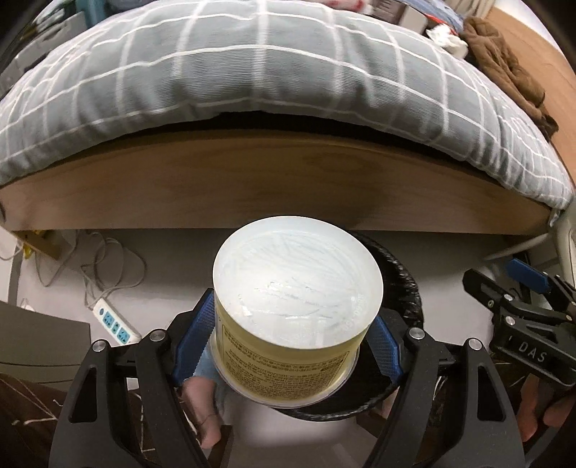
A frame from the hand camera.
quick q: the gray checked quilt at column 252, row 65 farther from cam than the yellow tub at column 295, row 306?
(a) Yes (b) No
a
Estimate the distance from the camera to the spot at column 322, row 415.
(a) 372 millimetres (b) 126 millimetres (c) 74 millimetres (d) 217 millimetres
d
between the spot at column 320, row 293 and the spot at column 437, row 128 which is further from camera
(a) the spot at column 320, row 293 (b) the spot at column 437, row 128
b
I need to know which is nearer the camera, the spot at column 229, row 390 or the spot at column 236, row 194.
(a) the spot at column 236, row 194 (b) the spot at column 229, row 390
a
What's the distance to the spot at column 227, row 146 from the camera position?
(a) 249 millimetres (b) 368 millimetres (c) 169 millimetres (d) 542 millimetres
c
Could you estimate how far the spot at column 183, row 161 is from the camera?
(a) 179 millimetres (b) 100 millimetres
a
